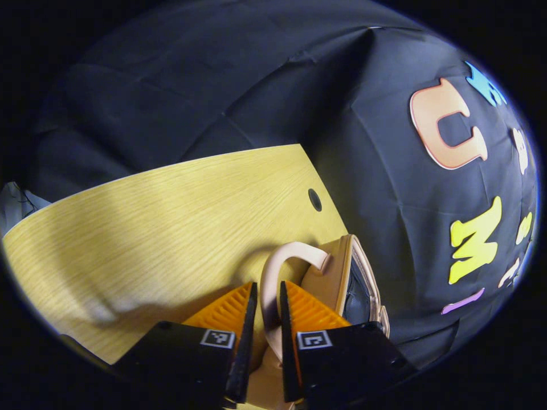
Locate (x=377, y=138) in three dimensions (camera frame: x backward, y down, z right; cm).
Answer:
(-35.8, -18.5, 25.1)

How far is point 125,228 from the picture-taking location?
0.244 ft

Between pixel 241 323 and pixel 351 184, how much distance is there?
44.0 centimetres

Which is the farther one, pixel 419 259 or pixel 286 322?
pixel 419 259

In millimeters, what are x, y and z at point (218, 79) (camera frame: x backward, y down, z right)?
(-293, -315, -122)

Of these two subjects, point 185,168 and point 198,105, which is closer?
point 185,168

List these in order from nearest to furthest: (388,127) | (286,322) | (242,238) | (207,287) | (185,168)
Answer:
(286,322) → (207,287) → (185,168) → (242,238) → (388,127)

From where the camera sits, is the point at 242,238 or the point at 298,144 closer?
the point at 242,238

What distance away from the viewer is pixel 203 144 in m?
0.459

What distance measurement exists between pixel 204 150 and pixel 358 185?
0.439 m

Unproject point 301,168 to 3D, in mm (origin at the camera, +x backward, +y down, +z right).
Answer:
(-361, -84, 58)

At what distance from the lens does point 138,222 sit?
8.3 cm

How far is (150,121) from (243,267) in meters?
0.443

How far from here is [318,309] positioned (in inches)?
3.56

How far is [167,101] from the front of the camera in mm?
294

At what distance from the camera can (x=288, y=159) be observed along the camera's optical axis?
1.044 feet

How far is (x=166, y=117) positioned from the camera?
1.094 ft

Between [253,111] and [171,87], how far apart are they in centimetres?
22.7

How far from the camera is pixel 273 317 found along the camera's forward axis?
0.345ft

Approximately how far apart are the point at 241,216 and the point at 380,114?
1.388 ft

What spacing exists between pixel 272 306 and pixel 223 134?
475mm

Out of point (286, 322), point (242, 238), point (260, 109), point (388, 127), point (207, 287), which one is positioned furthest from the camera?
point (260, 109)

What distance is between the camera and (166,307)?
0.074 metres
